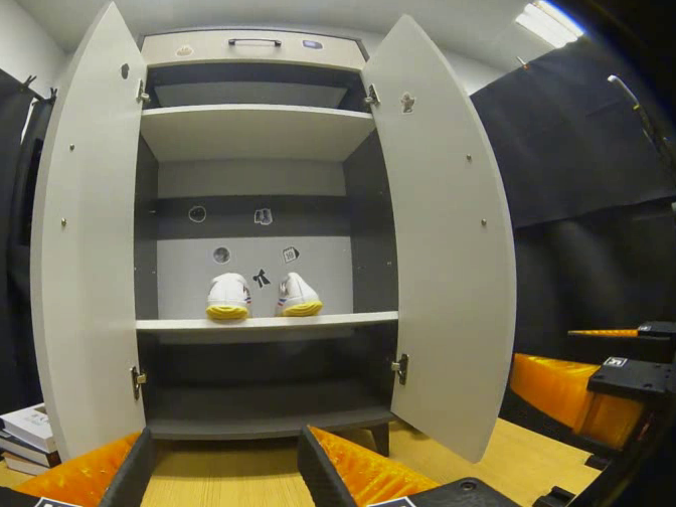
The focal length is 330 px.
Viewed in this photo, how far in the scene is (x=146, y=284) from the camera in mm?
543

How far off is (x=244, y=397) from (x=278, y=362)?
0.137 m

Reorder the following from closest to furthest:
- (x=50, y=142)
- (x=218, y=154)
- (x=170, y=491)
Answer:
(x=50, y=142)
(x=170, y=491)
(x=218, y=154)

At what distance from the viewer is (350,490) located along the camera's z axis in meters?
0.087

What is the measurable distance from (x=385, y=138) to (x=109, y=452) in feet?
2.035

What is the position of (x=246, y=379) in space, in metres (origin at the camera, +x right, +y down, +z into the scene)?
(-0.208, 0.349, 0.702)

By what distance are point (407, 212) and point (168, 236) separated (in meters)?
0.520

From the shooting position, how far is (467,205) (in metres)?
0.395

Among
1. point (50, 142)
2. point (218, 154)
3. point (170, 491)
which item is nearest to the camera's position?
point (50, 142)

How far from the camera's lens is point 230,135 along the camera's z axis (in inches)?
24.15

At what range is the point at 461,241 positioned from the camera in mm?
412

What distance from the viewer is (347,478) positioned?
9.6 centimetres

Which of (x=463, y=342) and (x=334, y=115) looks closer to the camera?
(x=463, y=342)

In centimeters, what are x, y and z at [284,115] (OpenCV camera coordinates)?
(-8.1, -30.1, 56.1)

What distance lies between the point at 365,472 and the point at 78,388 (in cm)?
31.1

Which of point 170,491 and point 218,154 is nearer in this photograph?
point 170,491

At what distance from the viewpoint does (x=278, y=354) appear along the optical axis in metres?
0.737

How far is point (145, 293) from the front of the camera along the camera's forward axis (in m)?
0.528

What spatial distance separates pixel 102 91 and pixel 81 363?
402 millimetres

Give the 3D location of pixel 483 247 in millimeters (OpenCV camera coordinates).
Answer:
(183, -13, 372)

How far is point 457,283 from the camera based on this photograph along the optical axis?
16.54 inches

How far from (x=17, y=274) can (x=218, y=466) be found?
86.9cm

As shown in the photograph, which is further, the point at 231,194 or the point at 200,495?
the point at 231,194
